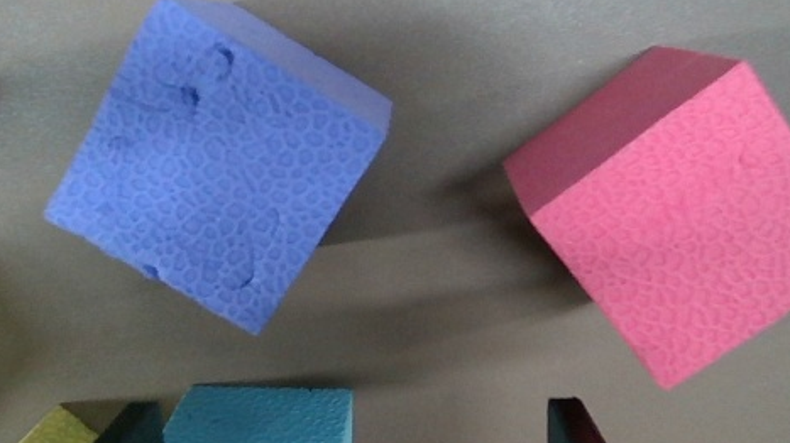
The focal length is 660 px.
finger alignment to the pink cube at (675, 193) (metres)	right by 0.07, up by 0.06
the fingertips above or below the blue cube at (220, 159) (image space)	below
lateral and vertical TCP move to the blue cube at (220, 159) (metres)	left by 0.03, up by 0.06
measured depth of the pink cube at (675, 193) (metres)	0.15
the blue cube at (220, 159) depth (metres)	0.15
